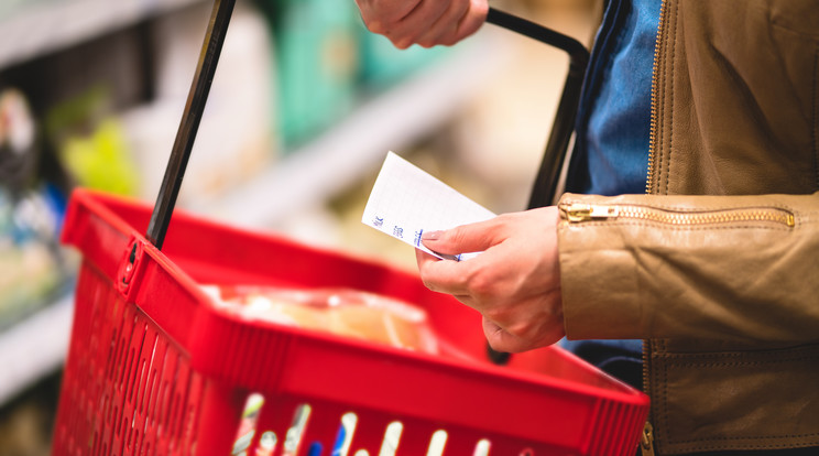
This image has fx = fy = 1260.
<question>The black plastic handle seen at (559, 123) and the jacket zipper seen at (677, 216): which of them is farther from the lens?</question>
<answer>The black plastic handle.</answer>
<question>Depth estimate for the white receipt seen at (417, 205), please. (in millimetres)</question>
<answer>902 millimetres.</answer>
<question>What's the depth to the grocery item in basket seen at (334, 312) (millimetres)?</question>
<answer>1072 millimetres.</answer>
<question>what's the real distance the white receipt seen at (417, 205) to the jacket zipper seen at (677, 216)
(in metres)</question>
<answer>0.18 metres.</answer>
